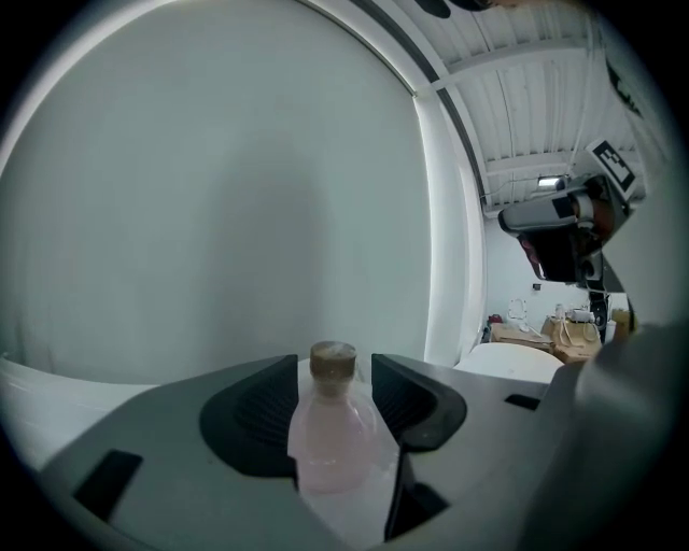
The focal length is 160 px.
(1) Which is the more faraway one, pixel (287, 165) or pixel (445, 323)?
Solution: Pixel (445, 323)
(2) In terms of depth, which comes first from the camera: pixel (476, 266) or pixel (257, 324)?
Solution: Pixel (257, 324)
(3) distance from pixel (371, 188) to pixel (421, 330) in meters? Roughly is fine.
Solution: Roughly 0.69 m
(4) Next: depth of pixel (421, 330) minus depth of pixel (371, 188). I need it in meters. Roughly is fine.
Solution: Roughly 0.29 m
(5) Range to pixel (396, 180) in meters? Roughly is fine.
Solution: Roughly 0.58 m
